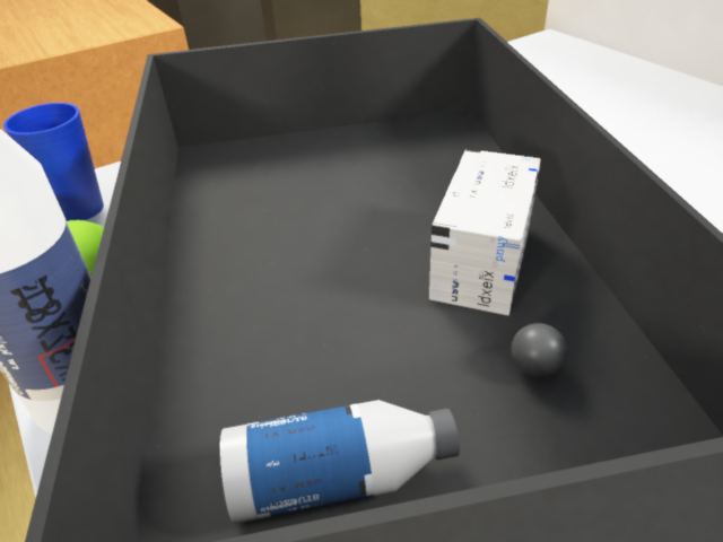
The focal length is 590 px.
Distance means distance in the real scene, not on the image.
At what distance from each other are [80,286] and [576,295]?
38.9 cm

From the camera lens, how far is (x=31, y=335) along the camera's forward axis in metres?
0.363

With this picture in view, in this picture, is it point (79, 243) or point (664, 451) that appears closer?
point (664, 451)

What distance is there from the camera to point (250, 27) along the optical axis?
2548 mm

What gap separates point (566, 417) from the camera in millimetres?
415

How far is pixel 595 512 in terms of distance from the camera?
10.79 inches

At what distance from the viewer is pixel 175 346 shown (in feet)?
1.590

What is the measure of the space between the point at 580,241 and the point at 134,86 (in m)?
1.233

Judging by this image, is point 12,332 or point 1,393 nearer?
point 12,332

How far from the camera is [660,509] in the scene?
28.6 centimetres

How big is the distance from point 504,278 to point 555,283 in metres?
0.077

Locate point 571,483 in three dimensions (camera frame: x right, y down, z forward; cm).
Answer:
(8.9, 9.1, 25.2)

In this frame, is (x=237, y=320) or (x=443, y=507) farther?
(x=237, y=320)

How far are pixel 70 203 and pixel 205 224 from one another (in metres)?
0.143

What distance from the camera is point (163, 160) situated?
63.7 cm

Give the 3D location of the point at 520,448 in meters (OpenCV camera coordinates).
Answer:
(0.107, 0.120, 0.397)

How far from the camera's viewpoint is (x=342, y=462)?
1.119ft
